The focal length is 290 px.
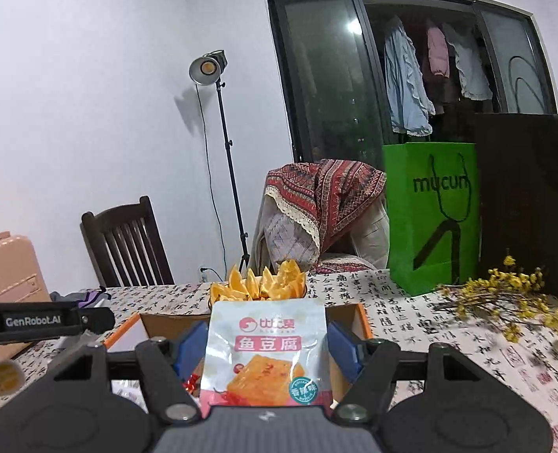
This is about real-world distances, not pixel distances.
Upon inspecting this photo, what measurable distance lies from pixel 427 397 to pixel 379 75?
6.937 feet

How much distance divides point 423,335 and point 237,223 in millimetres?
1556

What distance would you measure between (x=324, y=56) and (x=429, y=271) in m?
1.85

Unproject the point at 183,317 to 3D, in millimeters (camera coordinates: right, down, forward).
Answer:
(-137, 128, 388)

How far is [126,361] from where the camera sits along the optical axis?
0.254 feet

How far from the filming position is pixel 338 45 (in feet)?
5.81

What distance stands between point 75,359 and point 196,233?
66.76 inches

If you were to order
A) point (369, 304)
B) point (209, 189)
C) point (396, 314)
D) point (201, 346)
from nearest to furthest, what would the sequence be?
point (201, 346)
point (396, 314)
point (369, 304)
point (209, 189)

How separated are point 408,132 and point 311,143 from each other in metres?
0.94

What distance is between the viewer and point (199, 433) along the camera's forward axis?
44 mm

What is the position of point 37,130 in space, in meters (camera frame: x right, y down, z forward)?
(-0.739, -0.327, 0.636)

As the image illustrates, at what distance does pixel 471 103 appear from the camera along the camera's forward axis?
7.637 feet

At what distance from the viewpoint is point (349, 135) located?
6.337 ft

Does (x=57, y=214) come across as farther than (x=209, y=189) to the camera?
No

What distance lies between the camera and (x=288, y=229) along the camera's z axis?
1.12 m

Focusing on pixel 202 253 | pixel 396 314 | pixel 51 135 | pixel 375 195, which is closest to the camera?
pixel 396 314

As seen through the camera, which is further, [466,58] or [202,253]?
[466,58]

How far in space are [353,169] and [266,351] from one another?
3.579 feet

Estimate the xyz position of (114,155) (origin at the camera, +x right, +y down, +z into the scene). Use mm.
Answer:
(-661, -306, 1033)

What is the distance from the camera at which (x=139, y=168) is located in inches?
47.50

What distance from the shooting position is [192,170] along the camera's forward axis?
1.75m

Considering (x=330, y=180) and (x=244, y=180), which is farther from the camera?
(x=244, y=180)

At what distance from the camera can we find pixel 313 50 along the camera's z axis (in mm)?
1800
